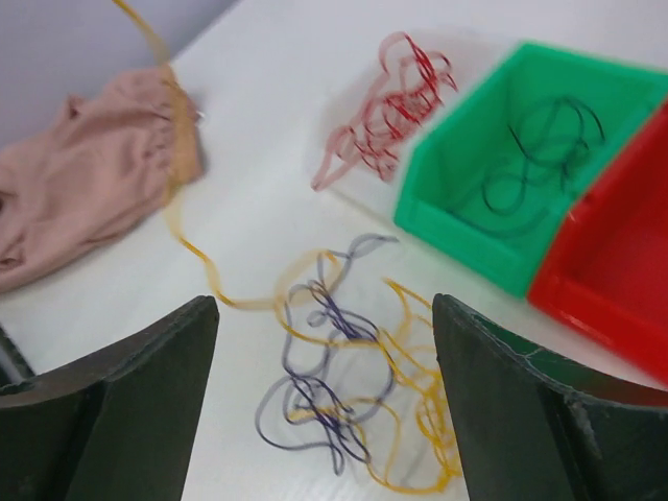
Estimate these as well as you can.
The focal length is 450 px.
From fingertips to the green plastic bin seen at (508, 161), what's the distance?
309 mm
